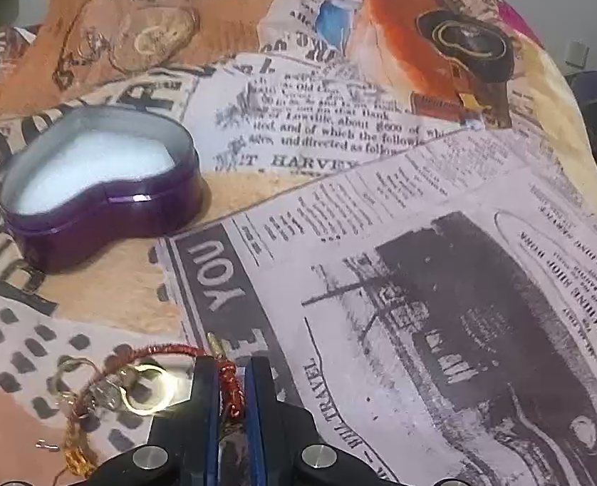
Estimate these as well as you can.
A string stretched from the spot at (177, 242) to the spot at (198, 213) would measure 2.1 cm.
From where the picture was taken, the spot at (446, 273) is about 18.0 cm away.
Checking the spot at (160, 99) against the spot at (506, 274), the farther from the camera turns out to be the spot at (160, 99).
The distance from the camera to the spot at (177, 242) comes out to 20.1 cm.
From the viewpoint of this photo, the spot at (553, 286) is 17.0 cm away.
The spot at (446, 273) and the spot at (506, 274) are 2.9 cm apart.
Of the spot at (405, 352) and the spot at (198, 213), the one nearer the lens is the spot at (405, 352).
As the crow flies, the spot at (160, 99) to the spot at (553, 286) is 25.5 cm.
